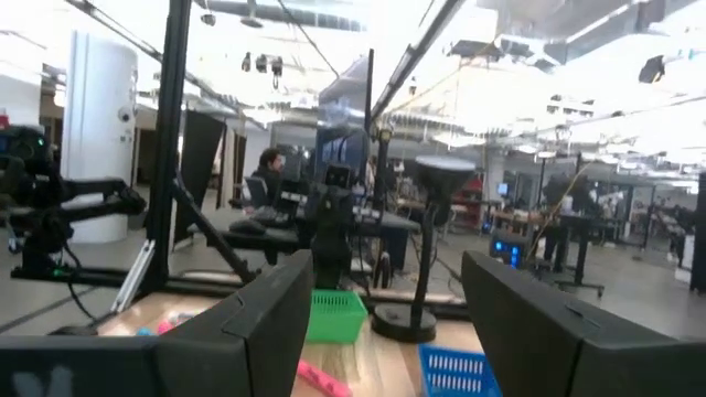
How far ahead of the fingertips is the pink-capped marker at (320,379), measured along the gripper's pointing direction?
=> 26.4 centimetres.
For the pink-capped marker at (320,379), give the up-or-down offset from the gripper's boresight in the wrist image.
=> 33.6 centimetres down.
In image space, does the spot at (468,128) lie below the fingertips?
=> No.
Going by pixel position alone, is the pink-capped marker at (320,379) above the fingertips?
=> No.
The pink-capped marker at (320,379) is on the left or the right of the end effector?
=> Left.
